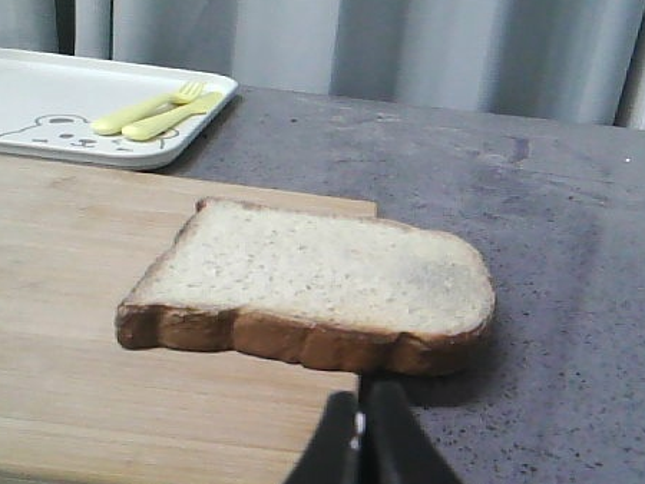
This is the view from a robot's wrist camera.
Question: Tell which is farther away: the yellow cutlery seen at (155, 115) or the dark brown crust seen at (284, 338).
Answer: yellow cutlery

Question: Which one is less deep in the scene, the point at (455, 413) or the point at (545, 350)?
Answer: point at (455, 413)

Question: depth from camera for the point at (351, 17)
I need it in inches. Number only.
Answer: 28.4

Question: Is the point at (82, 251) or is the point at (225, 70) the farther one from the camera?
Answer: point at (225, 70)

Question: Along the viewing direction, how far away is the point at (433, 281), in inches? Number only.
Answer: 11.4

